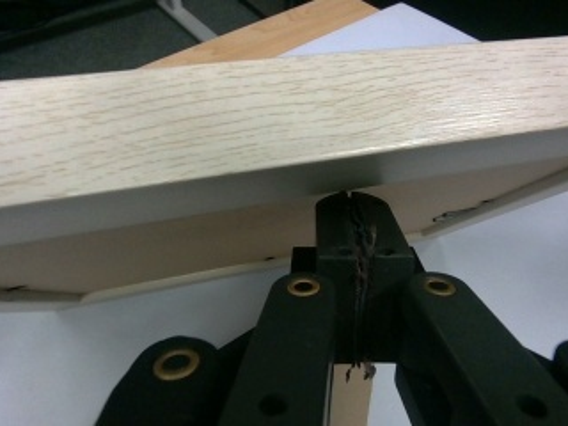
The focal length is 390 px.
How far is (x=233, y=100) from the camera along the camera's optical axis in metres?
0.08

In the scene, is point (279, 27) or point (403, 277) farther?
point (279, 27)

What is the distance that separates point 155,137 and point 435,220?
19.9cm

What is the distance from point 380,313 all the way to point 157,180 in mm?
52

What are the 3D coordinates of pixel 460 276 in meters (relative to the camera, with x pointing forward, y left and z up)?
(0.251, -0.119, -0.043)

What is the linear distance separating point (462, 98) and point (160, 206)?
2.74 inches

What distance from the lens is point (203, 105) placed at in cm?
7.7

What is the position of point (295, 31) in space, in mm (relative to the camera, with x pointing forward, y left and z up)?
(475, -15, 225)

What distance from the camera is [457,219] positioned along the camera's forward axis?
0.763 feet

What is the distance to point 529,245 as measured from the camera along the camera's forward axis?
0.27 m

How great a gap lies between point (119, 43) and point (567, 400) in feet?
5.86

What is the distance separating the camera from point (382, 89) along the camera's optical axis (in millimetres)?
82

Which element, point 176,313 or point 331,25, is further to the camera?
point 331,25

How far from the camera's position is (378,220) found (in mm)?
90

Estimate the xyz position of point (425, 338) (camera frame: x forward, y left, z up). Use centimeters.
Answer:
(6.4, -2.4, -2.1)

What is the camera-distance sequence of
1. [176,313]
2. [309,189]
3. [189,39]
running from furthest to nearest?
[189,39] → [176,313] → [309,189]

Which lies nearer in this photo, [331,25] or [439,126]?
[439,126]

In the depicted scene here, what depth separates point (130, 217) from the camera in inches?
3.24

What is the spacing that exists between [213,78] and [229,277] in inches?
7.29

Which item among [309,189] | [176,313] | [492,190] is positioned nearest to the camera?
[309,189]

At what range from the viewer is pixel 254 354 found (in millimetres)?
57

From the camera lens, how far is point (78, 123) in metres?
0.07

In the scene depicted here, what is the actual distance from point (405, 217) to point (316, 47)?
28.3cm
